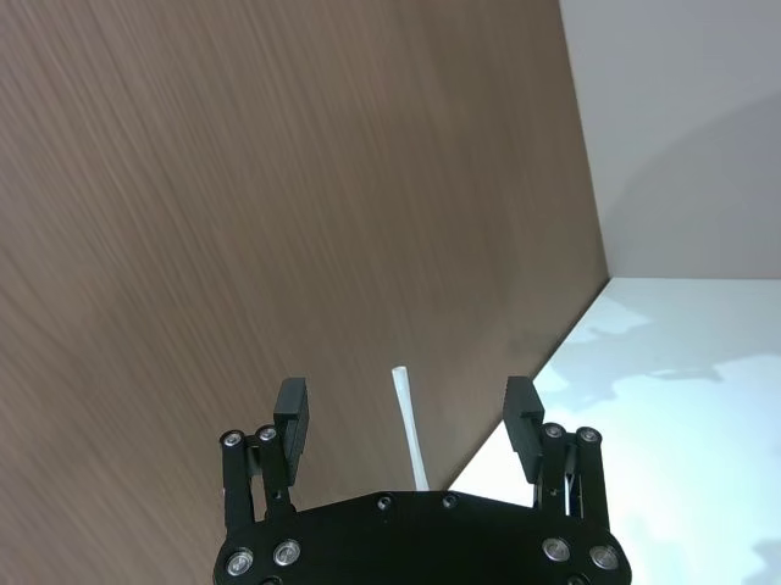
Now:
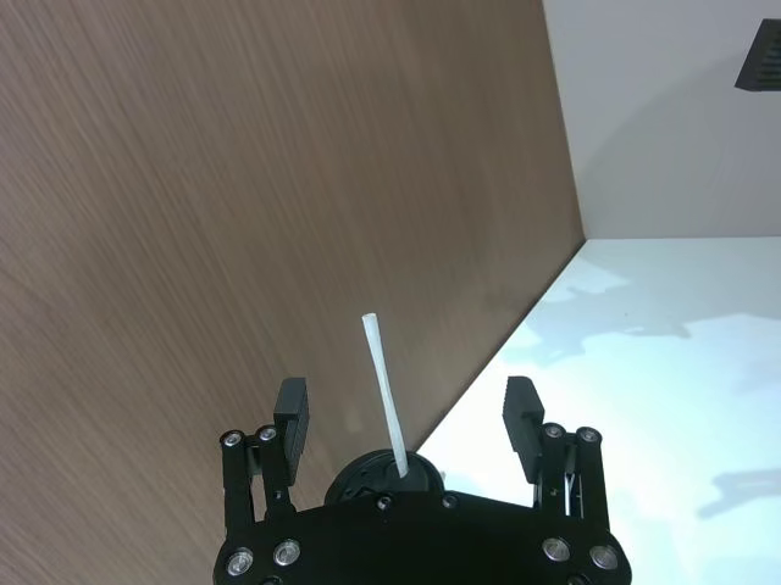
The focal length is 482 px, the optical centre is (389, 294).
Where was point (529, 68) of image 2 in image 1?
[553, 109]
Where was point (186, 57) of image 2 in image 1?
[219, 107]
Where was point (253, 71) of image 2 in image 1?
[284, 118]
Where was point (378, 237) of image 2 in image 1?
[404, 280]
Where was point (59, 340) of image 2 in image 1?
[83, 391]
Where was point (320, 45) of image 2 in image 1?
[350, 92]
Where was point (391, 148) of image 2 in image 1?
[417, 190]
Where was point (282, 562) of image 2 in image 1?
on the gripper
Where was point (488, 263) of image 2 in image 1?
[512, 304]
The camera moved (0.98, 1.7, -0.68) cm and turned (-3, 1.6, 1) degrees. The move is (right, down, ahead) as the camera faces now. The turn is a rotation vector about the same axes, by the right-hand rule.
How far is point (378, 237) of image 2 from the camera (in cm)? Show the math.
Match in image 1: (404, 280)
Lens distortion: small
Corrected for the turn = (404, 280) rotated by (3, -1.6, -1) degrees = (390, 255)
Parallax in y = 255 - 237 = 18 px
Pixels from centre = 255 - 294 = -39 px
Depth = (focal length * move down - pixels from centre * move ahead) / parallax = (482 * 1.7 - (-39) * (-0.68)) / 18 = (819.4 - 26.52) / 18 = 792.88 / 18 = 44.0 cm
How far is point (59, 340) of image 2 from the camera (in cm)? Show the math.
Match in image 1: (83, 391)
Lens distortion: small
Corrected for the turn = (83, 391) rotated by (3, -1.6, -1) degrees = (68, 372)
Parallax in y = 372 - 340 = 32 px
Pixels from centre = 372 - 294 = 78 px
Depth = (focal length * move down - pixels from centre * move ahead) / parallax = (482 * 1.7 - 78 * (-0.68)) / 32 = (819.4 - (-53.04)) / 32 = 872.44 / 32 = 27.3 cm
